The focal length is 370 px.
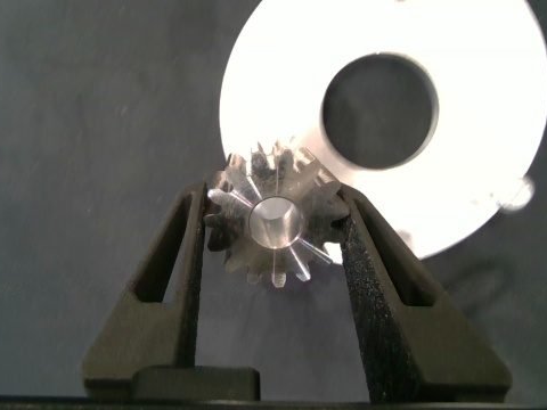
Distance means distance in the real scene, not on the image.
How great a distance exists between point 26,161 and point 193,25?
10.3 centimetres

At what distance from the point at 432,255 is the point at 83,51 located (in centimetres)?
18.9

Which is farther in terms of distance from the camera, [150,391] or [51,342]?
[51,342]

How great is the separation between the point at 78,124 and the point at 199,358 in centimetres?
13.3

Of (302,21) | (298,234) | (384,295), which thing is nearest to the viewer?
(384,295)

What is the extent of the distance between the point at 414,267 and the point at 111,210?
141 millimetres

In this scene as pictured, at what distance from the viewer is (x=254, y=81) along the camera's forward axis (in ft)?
0.508

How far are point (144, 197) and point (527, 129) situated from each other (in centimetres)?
17.2

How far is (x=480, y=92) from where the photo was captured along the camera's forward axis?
163 millimetres

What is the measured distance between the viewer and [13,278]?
0.588 ft

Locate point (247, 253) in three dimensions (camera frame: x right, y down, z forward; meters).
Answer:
(-0.008, 0.014, 0.110)

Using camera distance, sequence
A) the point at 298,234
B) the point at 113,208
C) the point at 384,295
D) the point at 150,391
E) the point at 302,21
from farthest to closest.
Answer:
the point at 113,208, the point at 302,21, the point at 298,234, the point at 384,295, the point at 150,391

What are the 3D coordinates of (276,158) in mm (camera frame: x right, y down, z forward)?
(1, -13, 106)

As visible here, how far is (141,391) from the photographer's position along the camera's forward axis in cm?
5.8

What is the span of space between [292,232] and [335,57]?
0.290 feet

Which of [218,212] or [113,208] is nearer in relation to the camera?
[218,212]

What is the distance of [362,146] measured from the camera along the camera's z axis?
0.559ft

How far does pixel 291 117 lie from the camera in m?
0.160

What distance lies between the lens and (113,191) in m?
0.174

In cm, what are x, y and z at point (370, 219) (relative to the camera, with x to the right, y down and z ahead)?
(2.7, 0.4, 10.6)

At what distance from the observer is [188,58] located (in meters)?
0.164

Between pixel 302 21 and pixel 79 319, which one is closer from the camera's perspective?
pixel 302 21

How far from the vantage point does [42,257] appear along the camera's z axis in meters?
0.178
